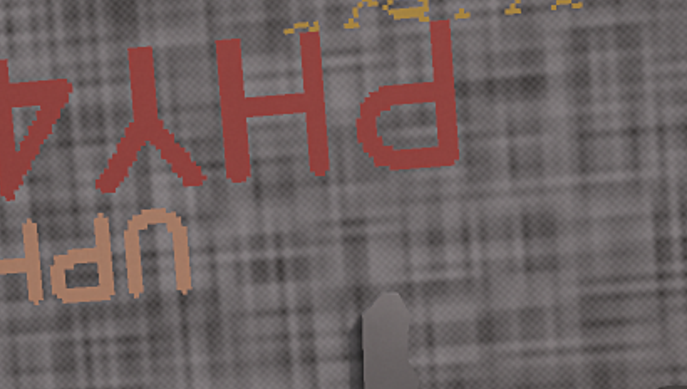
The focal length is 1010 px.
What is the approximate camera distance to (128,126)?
5.69 inches

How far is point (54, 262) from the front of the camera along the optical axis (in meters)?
0.14

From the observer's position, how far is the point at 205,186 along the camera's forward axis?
0.476 ft

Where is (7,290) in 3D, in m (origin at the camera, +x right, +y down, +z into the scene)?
(-0.049, 0.014, 0.144)

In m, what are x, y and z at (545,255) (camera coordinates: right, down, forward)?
(0.028, 0.009, 0.147)

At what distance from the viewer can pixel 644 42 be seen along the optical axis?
147mm

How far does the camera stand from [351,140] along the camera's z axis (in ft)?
0.48

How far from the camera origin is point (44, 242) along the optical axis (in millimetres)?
144

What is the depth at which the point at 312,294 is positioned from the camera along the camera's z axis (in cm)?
14.6

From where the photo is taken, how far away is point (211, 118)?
5.71 inches

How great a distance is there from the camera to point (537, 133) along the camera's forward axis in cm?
14.7
